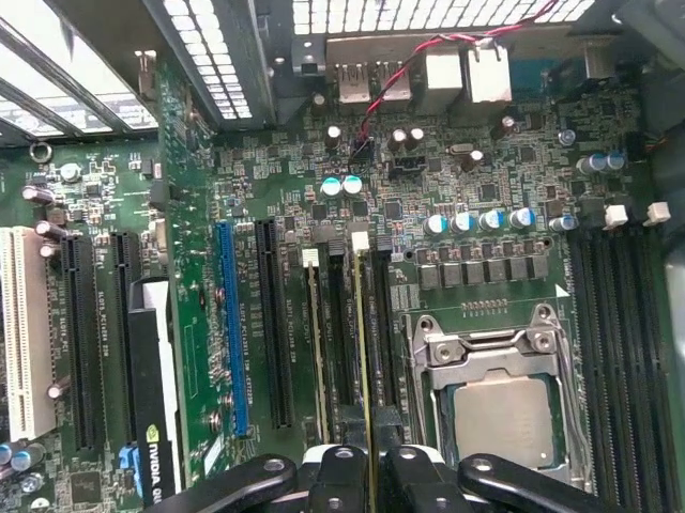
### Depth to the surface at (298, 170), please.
194 mm.

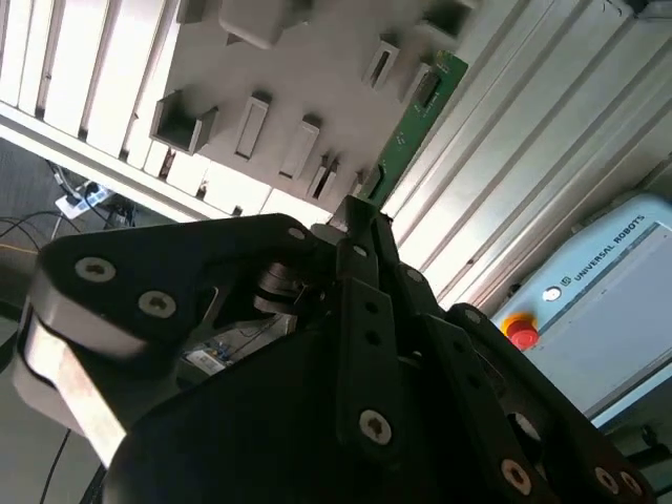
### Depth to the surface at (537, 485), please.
66 mm.

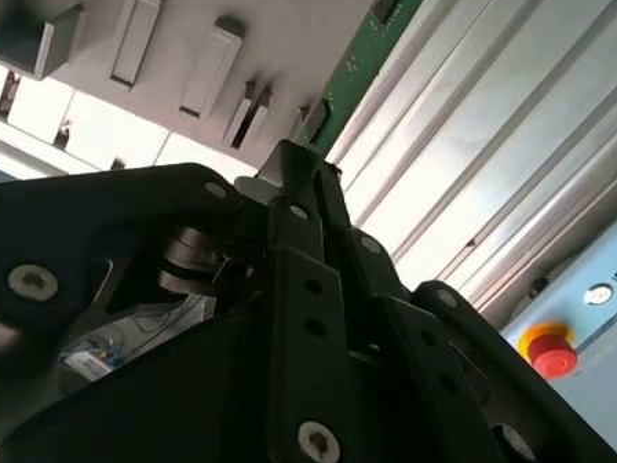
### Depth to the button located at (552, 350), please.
368 mm.

